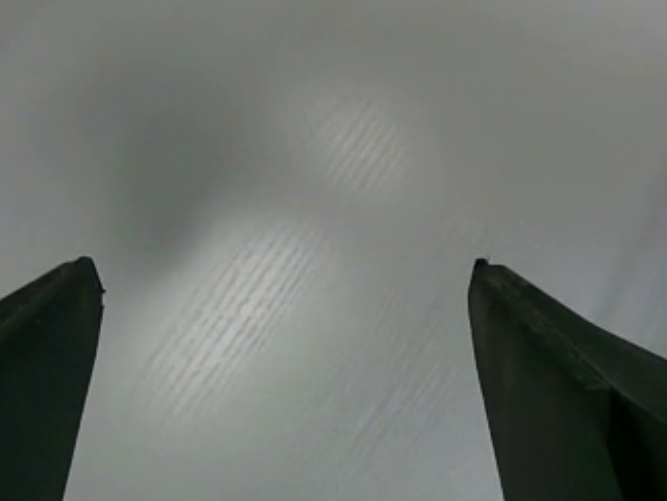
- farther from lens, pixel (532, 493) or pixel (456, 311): pixel (456, 311)
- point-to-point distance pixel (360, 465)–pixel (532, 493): 29.7 cm
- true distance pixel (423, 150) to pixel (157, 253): 16.1 cm
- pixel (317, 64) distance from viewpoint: 46.0 cm
